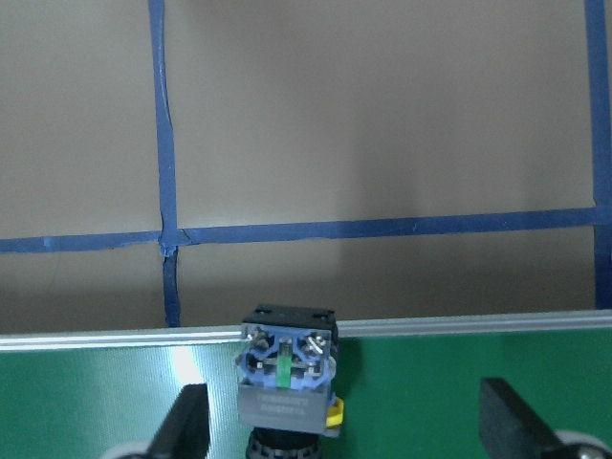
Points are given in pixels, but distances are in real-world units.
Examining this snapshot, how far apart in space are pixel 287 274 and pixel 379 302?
0.06 metres

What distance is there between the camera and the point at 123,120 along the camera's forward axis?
0.878ft

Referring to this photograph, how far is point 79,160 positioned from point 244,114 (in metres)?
0.11

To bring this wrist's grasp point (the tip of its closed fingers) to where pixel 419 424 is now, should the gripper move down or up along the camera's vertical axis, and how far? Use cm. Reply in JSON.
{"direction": "down", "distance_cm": 2.4}

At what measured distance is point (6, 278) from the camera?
27.9 centimetres

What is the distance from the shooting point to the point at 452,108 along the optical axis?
0.25 m

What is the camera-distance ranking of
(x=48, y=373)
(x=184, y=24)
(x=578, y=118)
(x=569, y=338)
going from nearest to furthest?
1. (x=569, y=338)
2. (x=48, y=373)
3. (x=578, y=118)
4. (x=184, y=24)

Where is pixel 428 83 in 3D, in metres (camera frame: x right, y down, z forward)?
(0.067, -0.081, 0.248)

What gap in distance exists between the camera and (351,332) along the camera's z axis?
188mm

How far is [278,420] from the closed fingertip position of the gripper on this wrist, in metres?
0.03

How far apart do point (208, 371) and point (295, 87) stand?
0.16 m

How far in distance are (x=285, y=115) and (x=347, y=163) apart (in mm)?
46

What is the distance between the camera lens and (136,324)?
0.27 m

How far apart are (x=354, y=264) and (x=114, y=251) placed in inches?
5.73

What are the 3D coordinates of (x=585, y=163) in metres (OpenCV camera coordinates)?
(0.151, -0.036, 0.241)

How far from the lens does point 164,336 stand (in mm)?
201

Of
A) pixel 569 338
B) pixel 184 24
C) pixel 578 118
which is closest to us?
pixel 569 338

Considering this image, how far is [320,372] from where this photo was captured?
0.17 meters

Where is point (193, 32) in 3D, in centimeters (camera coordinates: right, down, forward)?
(-6.7, -11.6, 26.1)

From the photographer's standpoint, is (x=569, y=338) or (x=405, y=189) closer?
(x=569, y=338)

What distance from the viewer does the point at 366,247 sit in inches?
10.03

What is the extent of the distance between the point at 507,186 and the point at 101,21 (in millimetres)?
256

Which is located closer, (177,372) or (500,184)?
(177,372)

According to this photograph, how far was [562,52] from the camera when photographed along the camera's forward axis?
0.786 ft

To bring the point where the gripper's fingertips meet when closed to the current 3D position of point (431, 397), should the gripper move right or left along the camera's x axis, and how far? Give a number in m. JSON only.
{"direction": "right", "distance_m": 0.040}

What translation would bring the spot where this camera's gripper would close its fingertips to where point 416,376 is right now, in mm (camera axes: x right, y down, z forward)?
(33, 3, 25)

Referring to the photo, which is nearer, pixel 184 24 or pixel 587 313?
pixel 587 313
